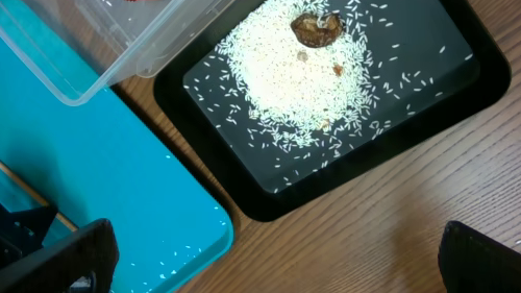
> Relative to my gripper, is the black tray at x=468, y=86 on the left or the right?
Right, as far as I can tell.
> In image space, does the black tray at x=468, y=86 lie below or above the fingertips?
The black tray at x=468, y=86 appears above the fingertips in the frame.
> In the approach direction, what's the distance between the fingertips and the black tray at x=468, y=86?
20.3 centimetres more.
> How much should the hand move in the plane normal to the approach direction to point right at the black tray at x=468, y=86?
Go 16.4 centimetres right and 2.7 centimetres down.
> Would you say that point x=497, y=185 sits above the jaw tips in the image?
Yes.
